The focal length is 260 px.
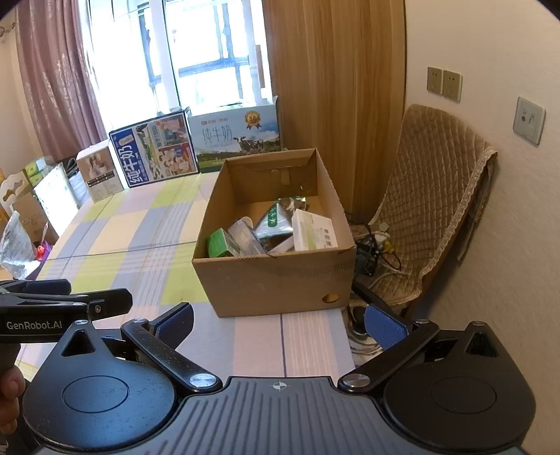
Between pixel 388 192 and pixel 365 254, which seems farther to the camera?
pixel 388 192

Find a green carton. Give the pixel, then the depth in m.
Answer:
(220, 243), 0.367 m

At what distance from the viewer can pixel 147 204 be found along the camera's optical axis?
2.325 ft

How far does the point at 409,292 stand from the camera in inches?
30.48

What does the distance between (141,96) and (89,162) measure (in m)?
2.434

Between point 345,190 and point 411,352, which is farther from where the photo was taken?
point 345,190

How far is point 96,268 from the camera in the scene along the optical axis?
522mm

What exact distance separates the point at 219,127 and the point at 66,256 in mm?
586

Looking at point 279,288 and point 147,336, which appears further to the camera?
point 279,288

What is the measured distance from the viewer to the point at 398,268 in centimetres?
84.0

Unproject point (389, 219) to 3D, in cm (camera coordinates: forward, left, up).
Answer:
(94.4, -42.5, 9.0)

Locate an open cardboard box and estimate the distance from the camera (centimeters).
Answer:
(273, 280), 34.4 centimeters

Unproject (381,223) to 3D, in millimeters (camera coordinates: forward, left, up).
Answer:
(991, -409, 80)

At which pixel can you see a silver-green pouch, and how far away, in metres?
(276, 218), 0.489 metres

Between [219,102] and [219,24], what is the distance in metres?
1.012

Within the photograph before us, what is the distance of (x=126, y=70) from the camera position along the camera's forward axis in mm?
2030

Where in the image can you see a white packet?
[313, 232]

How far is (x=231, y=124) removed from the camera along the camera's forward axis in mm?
695

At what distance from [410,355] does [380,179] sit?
106.7 cm

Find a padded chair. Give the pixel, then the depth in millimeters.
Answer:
[430,209], 681 millimeters

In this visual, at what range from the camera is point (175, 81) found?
57.01 inches

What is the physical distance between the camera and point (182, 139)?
2.367ft
